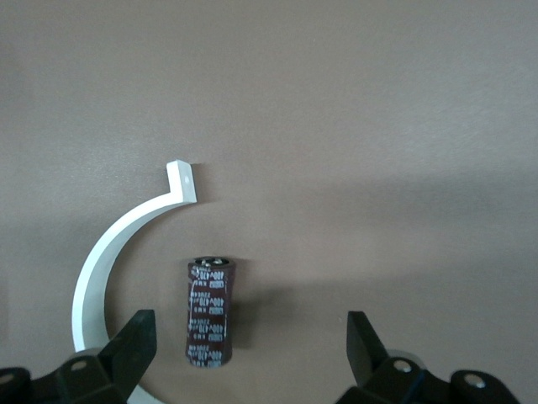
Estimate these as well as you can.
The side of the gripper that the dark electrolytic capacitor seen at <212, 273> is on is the left.
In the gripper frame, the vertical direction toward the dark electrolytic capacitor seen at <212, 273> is up.
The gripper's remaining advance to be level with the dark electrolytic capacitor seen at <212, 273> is 0.026 m.
